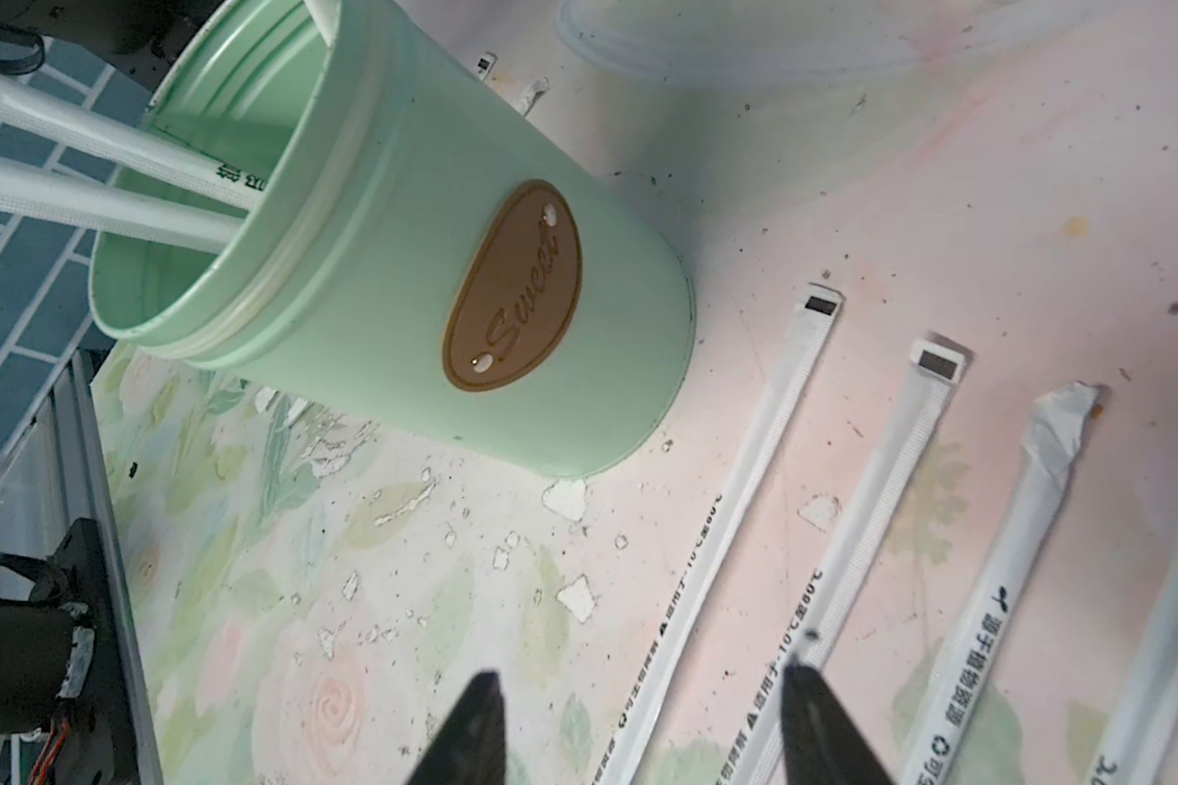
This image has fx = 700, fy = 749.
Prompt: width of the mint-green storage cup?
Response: It's about 91 mm across.

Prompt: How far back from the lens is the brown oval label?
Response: The brown oval label sits about 193 mm away.

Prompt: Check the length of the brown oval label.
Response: About 57 mm, I think.

